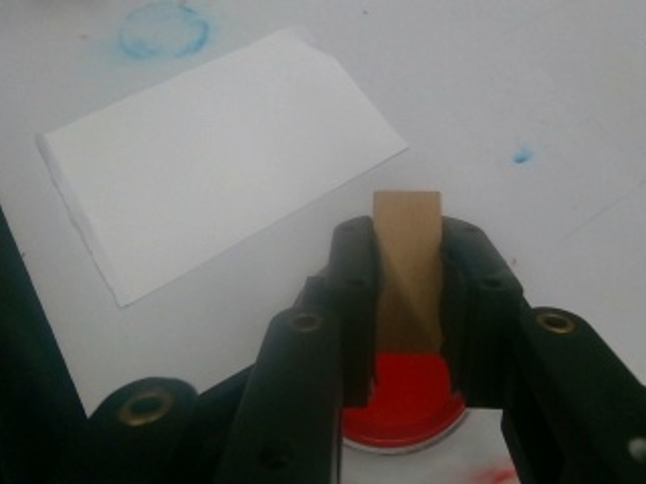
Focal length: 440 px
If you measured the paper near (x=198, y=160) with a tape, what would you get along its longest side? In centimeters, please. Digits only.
15.0
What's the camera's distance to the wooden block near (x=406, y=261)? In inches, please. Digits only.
3.8
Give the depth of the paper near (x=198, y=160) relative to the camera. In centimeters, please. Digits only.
21.2
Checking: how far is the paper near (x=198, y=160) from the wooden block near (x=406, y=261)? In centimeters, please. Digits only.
15.2
